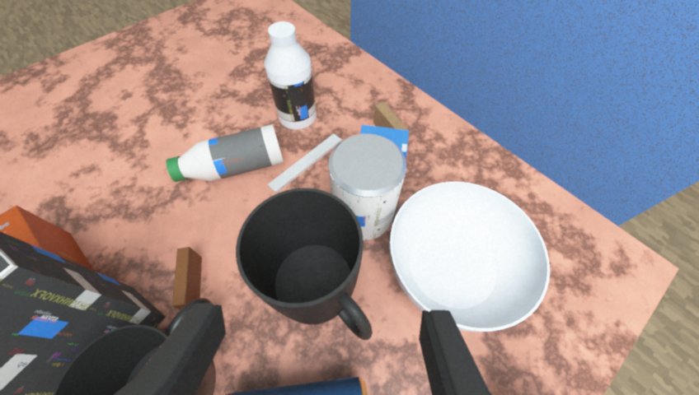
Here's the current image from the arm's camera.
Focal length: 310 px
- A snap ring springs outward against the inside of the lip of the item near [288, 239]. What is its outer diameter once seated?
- Approximately 92mm.
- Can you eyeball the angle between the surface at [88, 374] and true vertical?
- Approximately 1°.
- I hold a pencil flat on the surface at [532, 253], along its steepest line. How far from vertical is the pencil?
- Approximately 12°.
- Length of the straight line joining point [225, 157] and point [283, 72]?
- Approximately 123mm.
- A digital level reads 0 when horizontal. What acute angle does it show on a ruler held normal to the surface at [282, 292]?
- Approximately 90°.
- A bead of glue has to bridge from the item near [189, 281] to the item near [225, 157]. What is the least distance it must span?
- Approximately 92mm.
